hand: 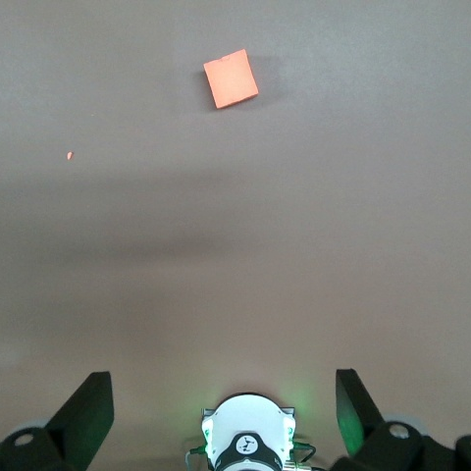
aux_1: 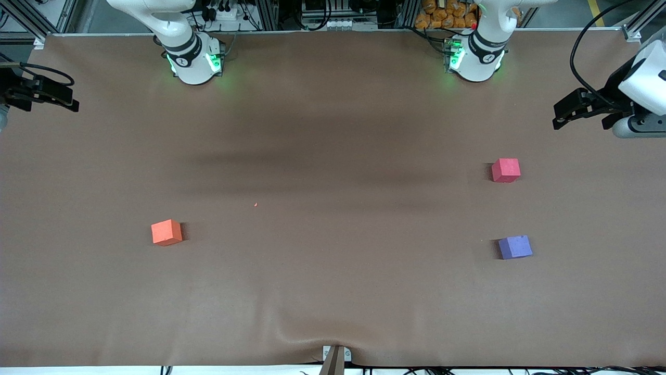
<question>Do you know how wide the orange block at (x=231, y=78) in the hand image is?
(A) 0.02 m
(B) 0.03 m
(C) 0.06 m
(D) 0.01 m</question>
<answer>(C) 0.06 m</answer>
